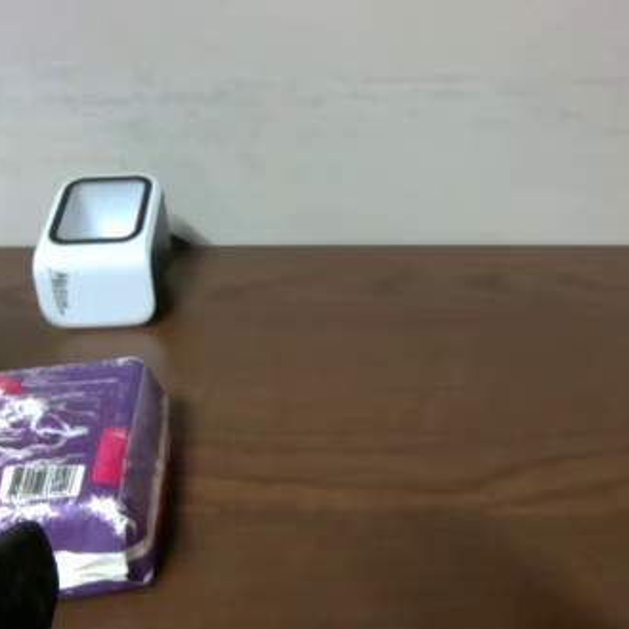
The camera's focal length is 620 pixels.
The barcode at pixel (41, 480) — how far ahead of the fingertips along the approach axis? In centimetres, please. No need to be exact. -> The barcode at pixel (41, 480) is 14 cm ahead.
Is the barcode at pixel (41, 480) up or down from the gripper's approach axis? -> It's down.
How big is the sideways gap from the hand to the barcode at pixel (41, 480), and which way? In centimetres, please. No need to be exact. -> My estimate is 13 cm left.
